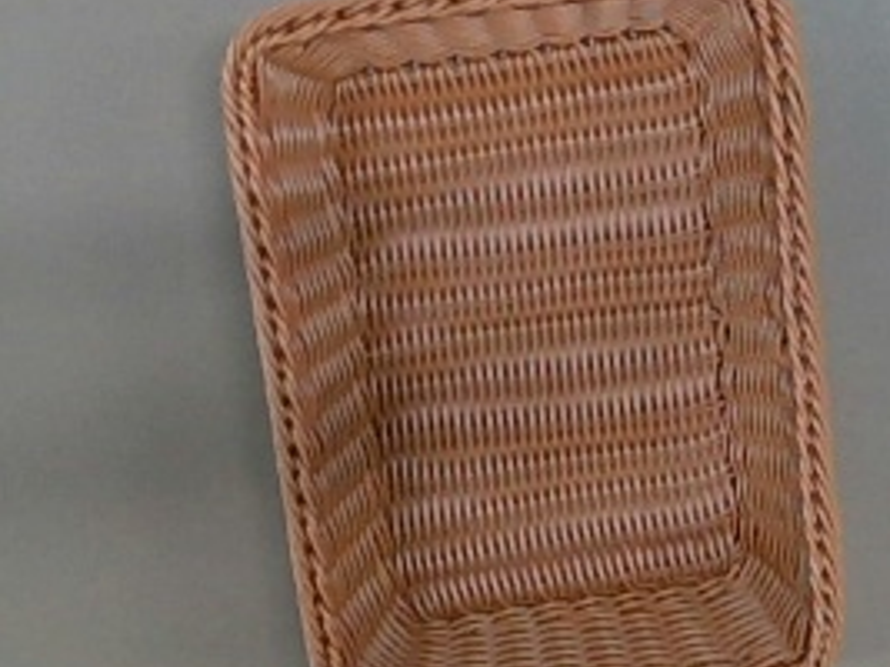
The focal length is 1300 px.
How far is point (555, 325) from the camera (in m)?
0.61
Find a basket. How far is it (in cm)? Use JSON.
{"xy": [521, 191], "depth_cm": 60.3}
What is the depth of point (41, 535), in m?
0.64
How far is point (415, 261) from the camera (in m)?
0.61
